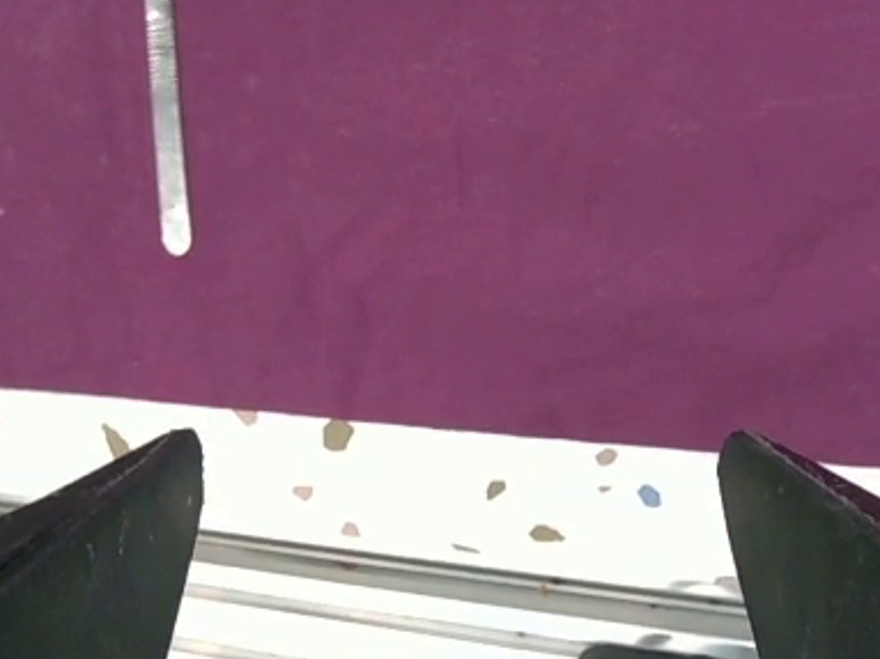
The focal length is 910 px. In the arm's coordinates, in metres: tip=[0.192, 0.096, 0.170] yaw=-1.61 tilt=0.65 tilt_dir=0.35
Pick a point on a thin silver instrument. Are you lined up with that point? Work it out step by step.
Thin silver instrument: at (178, 235)
Where the gripper would land if it went straight down: (601, 268)
Error right in the picture ~ -0.156 m
Error up in the picture ~ 0.004 m
Picture right, in the arm's axes = (cos(yaw), sin(yaw)) = (cos(-1.61), sin(-1.61)) = (-0.039, -0.999)
Picture up, in the arm's axes = (-sin(yaw), cos(yaw)) = (0.999, -0.039)
Move = error right * picture right + error up * picture up = -0.156 * (-0.039, -0.999) + 0.004 * (0.999, -0.039) = (0.010, 0.156) m
Target = tip + move = (0.192, 0.096) + (0.010, 0.156) = (0.202, 0.252) m
Length of the move = sqrt(0.010**2 + 0.156**2) = 0.156 m
Lined up (within 0.02 m)? 0.156 >= 0.02, so no
